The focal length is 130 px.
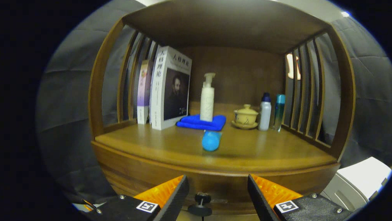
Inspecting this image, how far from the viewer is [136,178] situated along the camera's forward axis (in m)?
0.174

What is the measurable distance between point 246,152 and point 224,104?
1.040ft

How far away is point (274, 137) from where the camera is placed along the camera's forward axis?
0.285 metres

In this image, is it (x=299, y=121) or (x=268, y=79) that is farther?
(x=268, y=79)

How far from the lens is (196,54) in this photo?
499mm

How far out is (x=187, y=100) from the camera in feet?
1.542

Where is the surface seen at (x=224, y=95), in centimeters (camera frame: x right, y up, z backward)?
(10.8, 7.1, -49.1)

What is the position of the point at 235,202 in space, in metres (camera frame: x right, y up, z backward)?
(0.053, -0.157, -0.135)

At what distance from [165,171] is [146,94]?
295 millimetres

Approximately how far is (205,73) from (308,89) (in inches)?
15.29

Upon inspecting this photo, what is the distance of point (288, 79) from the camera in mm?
400

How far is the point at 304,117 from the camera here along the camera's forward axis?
0.921 feet

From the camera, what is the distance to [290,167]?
0.432ft

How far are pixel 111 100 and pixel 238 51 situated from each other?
0.855m

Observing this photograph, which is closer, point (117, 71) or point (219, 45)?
point (219, 45)

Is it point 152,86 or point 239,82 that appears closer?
point 152,86

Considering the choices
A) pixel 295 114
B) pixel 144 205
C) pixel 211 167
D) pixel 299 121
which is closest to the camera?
pixel 144 205

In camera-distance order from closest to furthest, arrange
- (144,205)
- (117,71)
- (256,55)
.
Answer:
(144,205) < (256,55) < (117,71)

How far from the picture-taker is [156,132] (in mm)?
313

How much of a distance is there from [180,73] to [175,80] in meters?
0.038

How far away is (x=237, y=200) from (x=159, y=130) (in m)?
0.265

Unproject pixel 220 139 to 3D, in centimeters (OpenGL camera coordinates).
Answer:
(5.4, -7.5, -27.0)

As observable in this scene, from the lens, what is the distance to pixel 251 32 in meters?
0.303
